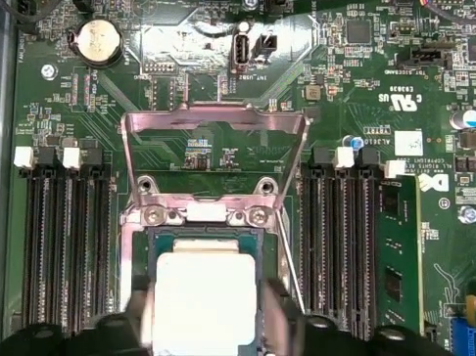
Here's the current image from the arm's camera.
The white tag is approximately 0.013 m in width.
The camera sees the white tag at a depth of 0.179 m.
